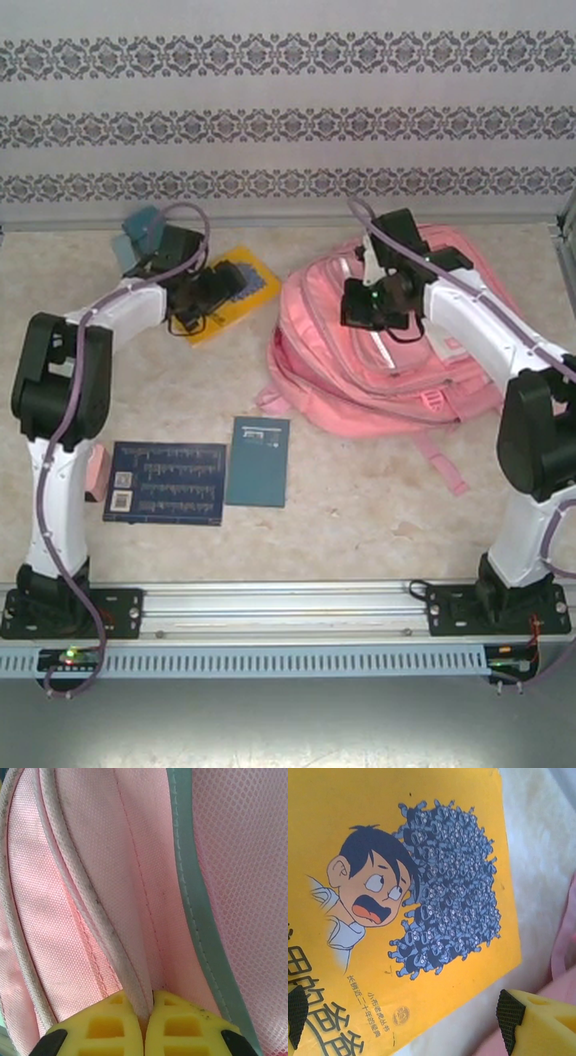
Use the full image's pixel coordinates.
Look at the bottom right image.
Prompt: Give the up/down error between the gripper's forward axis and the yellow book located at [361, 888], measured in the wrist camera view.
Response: 35 mm up

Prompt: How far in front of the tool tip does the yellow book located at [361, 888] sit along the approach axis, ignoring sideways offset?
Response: 34 mm

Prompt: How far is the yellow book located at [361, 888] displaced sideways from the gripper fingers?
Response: 18 mm left

